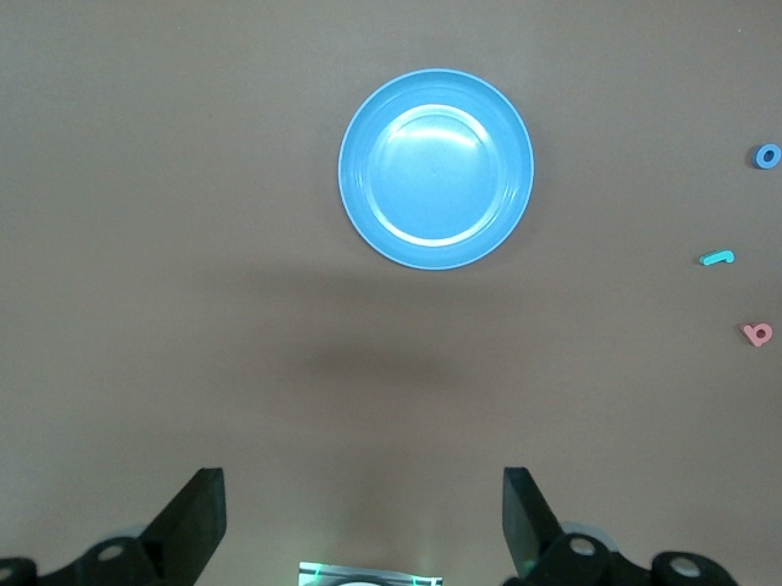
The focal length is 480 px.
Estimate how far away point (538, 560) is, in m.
0.11
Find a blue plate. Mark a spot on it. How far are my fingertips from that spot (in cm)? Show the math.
Where the fingertips would meet: at (365, 477), depth ≈ 16.4 cm
Blue plate: at (438, 165), depth ≈ 49.3 cm
Ahead = object depth - fingertip depth = 49.3 - 16.4 = 32.9 cm
Right of the fingertips ≈ 5.5 cm
Down from the fingertips ≈ -20.1 cm
Total distance = sqrt(ahead^2 + right^2 + down^2) = sqrt(32.9^2 + 5.5^2 + (-20.1)^2) = 38.9 cm
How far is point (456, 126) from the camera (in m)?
0.48
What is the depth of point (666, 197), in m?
0.51
